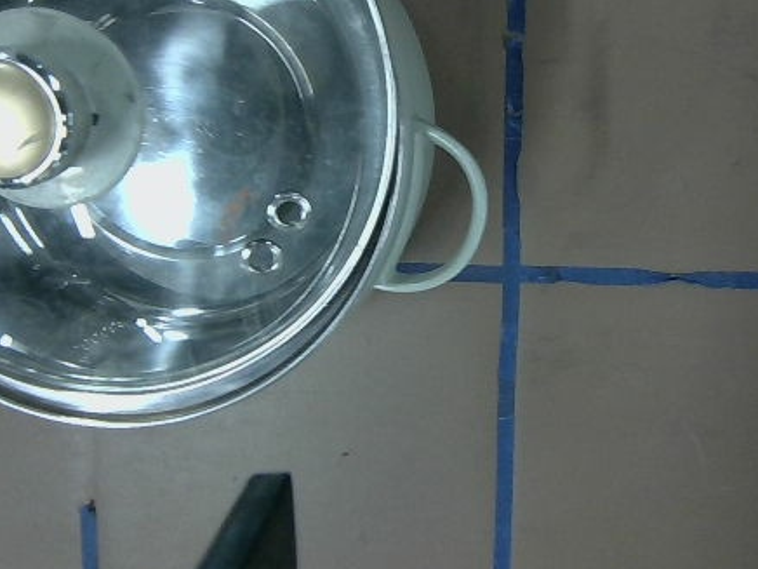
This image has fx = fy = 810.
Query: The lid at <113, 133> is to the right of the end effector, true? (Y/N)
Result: N
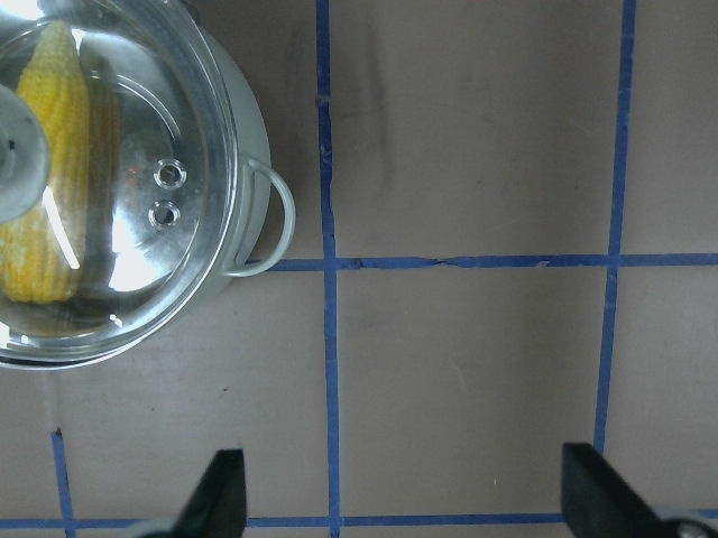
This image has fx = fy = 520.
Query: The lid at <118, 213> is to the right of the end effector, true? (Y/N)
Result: N
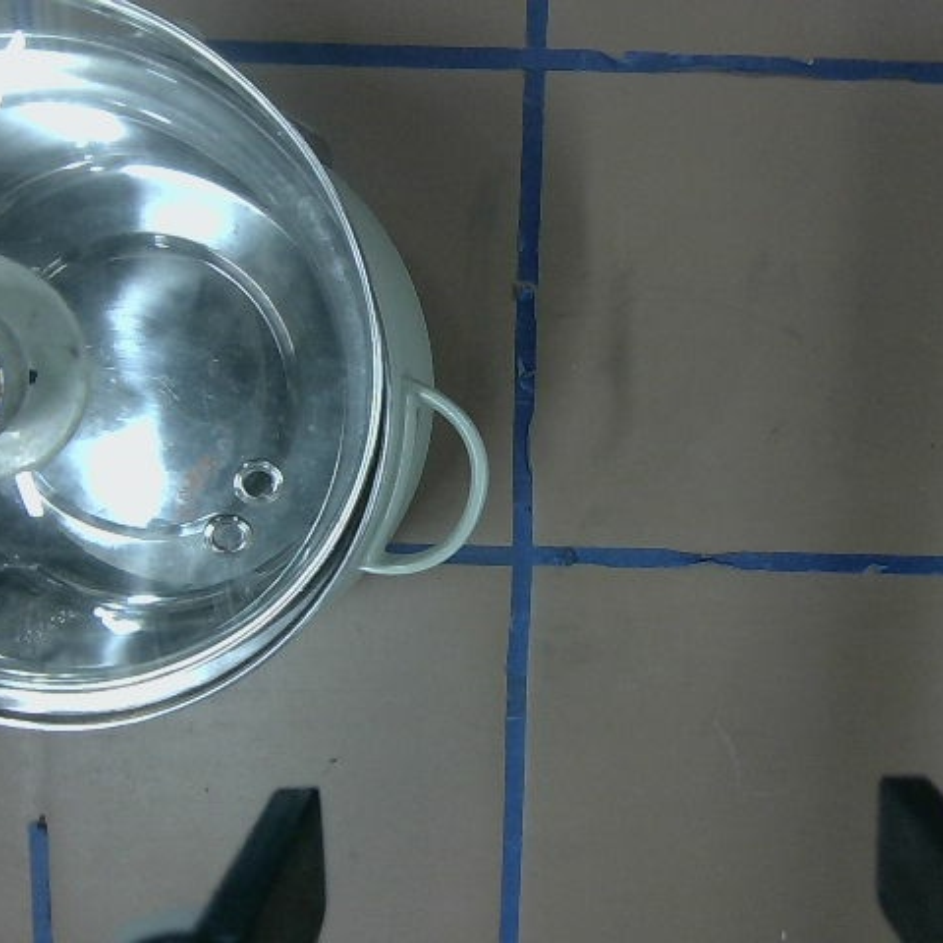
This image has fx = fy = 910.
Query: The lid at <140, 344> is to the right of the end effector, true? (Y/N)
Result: N
